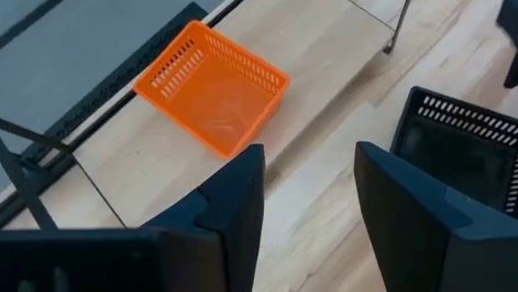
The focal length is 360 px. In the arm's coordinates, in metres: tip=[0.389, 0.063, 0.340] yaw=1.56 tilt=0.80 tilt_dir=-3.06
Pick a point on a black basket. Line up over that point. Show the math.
Black basket: at (478, 149)
Spot straight below the gripper: (311, 238)
Gap right in the picture ≈ 0.211 m
Gap up in the picture ≈ 0.100 m
Picture right, in the arm's axes = (cos(yaw), sin(yaw)) = (cos(1.56), sin(1.56)) = (0.011, 1.000)
Picture up, in the arm's axes = (-sin(yaw), cos(yaw)) = (-1.000, 0.011)
Move = gap right * picture right + gap up * picture up = 0.211 * (0.011, 1.000) + 0.100 * (-1.000, 0.011) = (-0.098, 0.212) m
New position = tip + move = (0.389, 0.063) + (-0.098, 0.212) = (0.291, 0.275) m
Distance to move = sqrt((-0.098)^2 + 0.212^2) = 0.234 m
Lined up to begin with (within 0.02 m)? 0.234 >= 0.02, so no
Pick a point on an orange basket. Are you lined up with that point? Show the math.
Orange basket: at (210, 84)
Spot straight below the gripper: (311, 238)
Gap right in the picture ≈ -0.128 m
Gap up in the picture ≈ 0.194 m
Picture right, in the arm's axes = (cos(yaw), sin(yaw)) = (cos(1.56), sin(1.56)) = (0.011, 1.000)
Picture up, in the arm's axes = (-sin(yaw), cos(yaw)) = (-1.000, 0.011)
Move = gap right * picture right + gap up * picture up = -0.128 * (0.011, 1.000) + 0.194 * (-1.000, 0.011) = (-0.195, -0.126) m
New position = tip + move = (0.389, 0.063) + (-0.195, -0.126) = (0.194, -0.063) m
Distance to move = sqrt((-0.195)^2 + (-0.126)^2) = 0.232 m
Lined up (within 0.02 m)? 0.232 >= 0.02, so no
